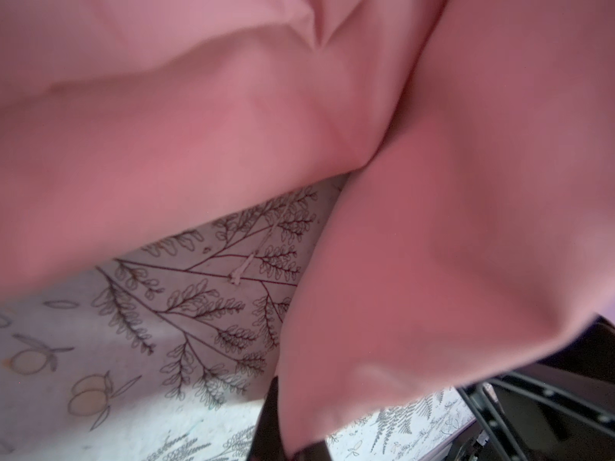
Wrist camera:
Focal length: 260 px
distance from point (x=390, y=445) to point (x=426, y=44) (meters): 0.276
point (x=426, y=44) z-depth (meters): 0.068
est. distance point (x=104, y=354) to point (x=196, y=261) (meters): 0.035
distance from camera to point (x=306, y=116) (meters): 0.065
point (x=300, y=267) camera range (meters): 0.102
